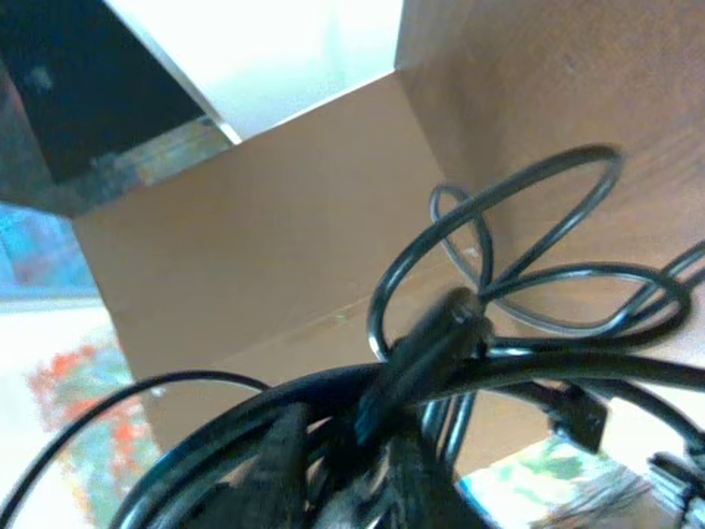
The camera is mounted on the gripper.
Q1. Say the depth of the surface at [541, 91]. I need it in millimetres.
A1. The camera is 492 mm from the surface at [541, 91].

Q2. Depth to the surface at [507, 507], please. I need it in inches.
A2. 100.1 in.

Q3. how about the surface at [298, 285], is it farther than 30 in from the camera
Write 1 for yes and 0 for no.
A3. 1

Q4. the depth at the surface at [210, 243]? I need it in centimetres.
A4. The depth is 99.5 cm.

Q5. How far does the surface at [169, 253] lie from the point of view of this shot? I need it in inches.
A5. It's about 39.2 in away.

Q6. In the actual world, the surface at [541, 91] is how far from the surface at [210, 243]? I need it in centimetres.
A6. Roughly 71.6 cm in a straight line.

